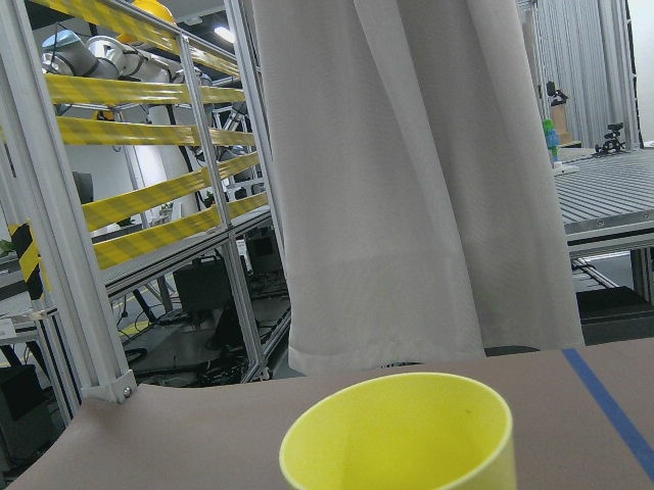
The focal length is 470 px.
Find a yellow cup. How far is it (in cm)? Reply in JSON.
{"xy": [414, 431], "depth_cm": 18.7}
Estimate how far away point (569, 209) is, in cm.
100.7
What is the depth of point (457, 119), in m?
0.878
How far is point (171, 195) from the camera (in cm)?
183.7
